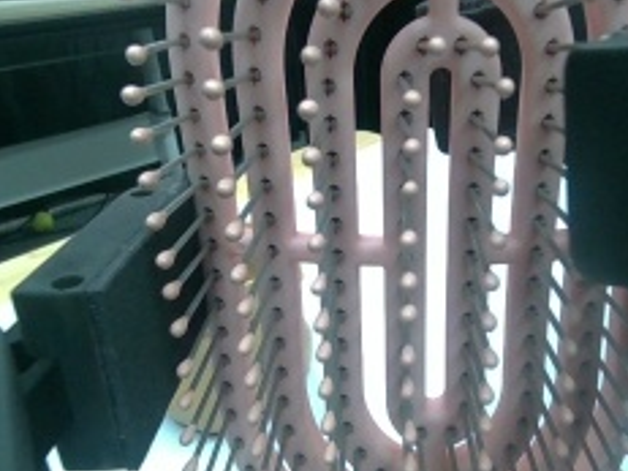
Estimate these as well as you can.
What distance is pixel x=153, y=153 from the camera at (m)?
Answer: Approx. 1.967m.
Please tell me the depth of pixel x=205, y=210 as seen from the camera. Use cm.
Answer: Approx. 9.9cm.
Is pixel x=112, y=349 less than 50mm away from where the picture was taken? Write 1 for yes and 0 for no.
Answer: 0
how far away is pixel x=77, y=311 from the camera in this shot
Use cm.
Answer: Approx. 7.9cm.
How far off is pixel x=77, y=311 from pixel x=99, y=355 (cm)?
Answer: Approx. 0.6cm.
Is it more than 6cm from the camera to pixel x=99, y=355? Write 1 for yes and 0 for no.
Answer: 1
